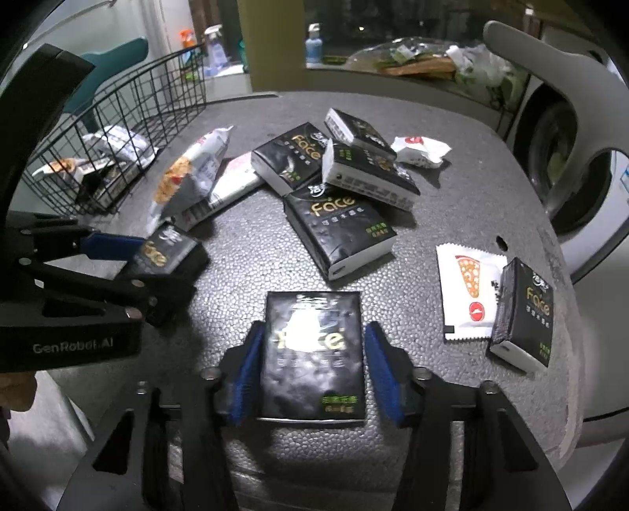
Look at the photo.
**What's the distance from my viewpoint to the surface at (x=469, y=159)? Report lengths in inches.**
7.8 inches

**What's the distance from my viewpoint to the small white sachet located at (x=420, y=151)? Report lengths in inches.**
6.6 inches

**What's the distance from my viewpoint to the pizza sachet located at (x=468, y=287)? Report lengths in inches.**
4.8 inches

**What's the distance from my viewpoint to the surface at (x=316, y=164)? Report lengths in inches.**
6.4 inches

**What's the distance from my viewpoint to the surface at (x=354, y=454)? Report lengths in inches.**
3.4 inches

